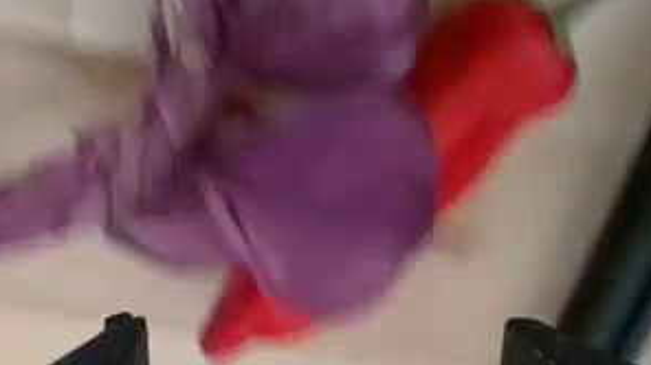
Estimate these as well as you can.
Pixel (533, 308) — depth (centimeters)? 24.1 cm
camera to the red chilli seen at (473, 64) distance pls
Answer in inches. 6.8 in
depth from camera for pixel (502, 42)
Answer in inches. 6.8 in
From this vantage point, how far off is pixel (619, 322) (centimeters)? 22.5 cm
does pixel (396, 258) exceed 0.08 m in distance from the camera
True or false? true
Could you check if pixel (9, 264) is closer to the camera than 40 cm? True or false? true
